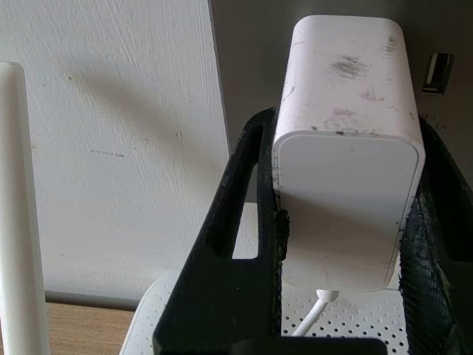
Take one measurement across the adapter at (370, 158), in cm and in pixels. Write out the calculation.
True size ~ 3.1 cm
Edges: (272, 158), (424, 158)
Apparent size = 424 - 272 = 152 px
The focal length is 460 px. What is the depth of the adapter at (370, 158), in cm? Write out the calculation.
Depth = focal length * true size / apparent size = 460 * 3.1 / 152 = 9.4 cm
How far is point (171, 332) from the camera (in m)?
0.069
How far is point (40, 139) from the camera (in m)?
0.186
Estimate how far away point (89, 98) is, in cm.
17.0
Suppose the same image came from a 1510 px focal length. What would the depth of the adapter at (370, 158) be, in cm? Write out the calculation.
Depth = focal length * true size / apparent size = 1510 * 3.1 / 152 = 30.8 cm
